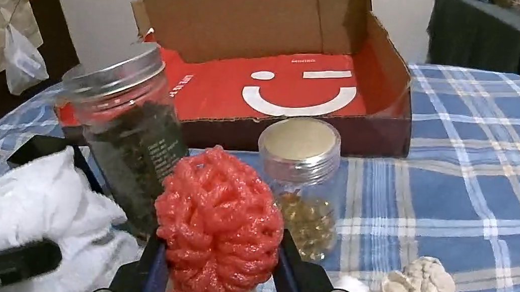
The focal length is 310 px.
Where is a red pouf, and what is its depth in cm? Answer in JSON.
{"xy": [219, 218], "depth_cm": 9.1}
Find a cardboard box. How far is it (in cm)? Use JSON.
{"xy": [225, 27], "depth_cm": 46.2}
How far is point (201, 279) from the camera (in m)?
0.10
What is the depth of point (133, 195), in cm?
17.7
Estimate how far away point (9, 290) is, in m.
0.13
